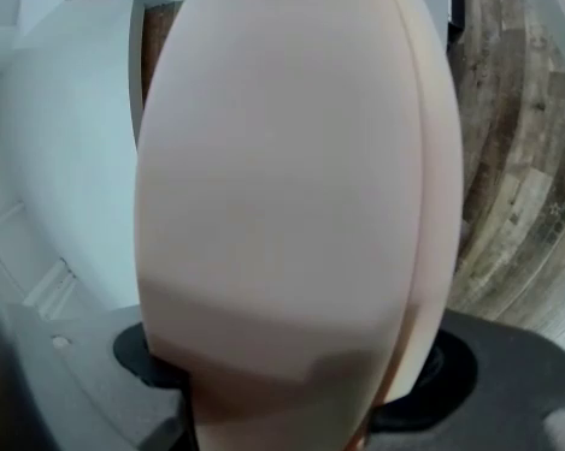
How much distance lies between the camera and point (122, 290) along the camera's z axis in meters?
1.30

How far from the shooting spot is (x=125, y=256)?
1.06 metres

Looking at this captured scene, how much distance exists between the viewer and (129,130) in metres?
0.61

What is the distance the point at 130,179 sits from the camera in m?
0.75

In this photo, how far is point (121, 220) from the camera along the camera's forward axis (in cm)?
88.8
